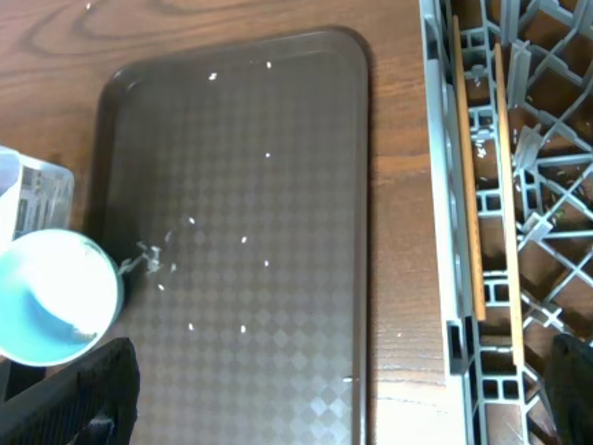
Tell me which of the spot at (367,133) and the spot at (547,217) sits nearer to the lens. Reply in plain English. The spot at (547,217), it seems.
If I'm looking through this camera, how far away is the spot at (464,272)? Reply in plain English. Estimated at 27.7 centimeters.
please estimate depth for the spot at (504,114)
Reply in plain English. Looks like 31.7 centimeters.
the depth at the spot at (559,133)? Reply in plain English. About 30.7 centimeters from the camera.
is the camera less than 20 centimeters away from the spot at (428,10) no
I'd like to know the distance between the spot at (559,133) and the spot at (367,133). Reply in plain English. ~15.1 centimeters
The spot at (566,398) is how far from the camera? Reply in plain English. About 8.2 centimeters from the camera.
